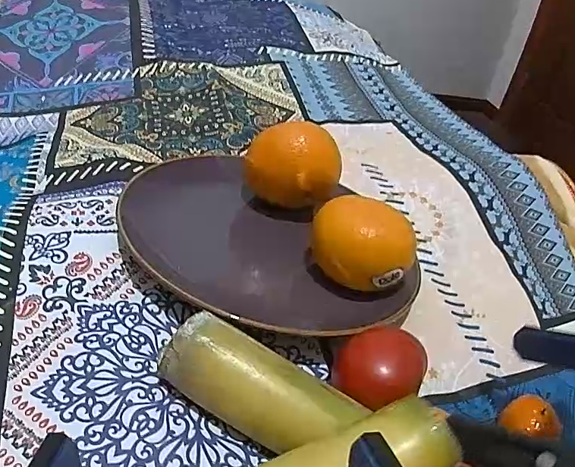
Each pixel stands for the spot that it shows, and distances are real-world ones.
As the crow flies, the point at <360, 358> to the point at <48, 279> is 169mm.
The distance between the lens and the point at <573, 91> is 1727mm.
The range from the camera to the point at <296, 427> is 171mm.
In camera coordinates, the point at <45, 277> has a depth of 231mm.
